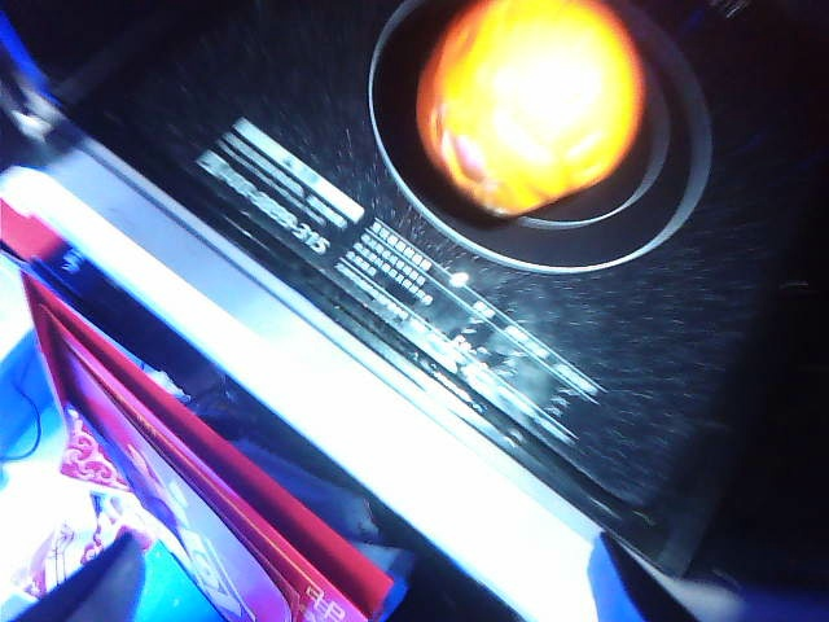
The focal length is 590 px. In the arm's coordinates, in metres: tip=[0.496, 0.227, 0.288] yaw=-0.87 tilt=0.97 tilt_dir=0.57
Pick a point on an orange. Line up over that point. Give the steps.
Orange: at (531, 104)
Going straight down, the gripper lands at: (316, 555)
Offset right in the image ≈ 0.048 m
Offset up in the image ≈ 0.130 m
Image right, in the arm's axes = (cos(yaw), sin(yaw)) = (cos(-0.87), sin(-0.87)) = (0.645, -0.764)
Image up, in the arm's axes = (-sin(yaw), cos(yaw)) = (0.764, 0.645)
Move = offset right × image right + offset up × image up = 0.048 × (0.645, -0.764) + 0.130 × (0.764, 0.645) = (0.130, 0.047) m
New position = tip + move = (0.496, 0.227) + (0.130, 0.047) = (0.626, 0.274) m
Length of the move = √(0.130² + 0.047²) = 0.138 m
Lined up already (within 0.02 m)? 0.138 ≥ 0.02, so no
